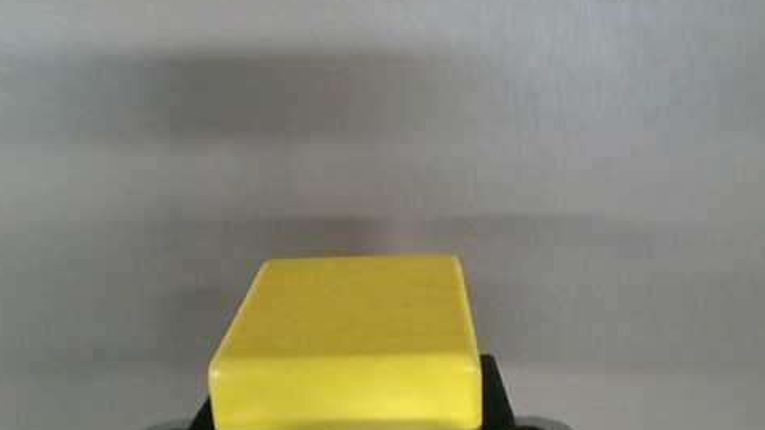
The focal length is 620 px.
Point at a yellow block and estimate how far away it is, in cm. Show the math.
Position in the image: (344, 376)
Edge pixels: (212, 398), (480, 398)
Apparent size = 480 - 212 = 268 px
Physical size ≈ 5.1 cm
Distance = focal length × physical size / apparent size = 620 × 5.1 / 268 = 11.8 cm
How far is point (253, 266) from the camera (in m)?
0.216
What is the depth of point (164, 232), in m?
0.215
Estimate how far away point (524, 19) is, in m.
0.202
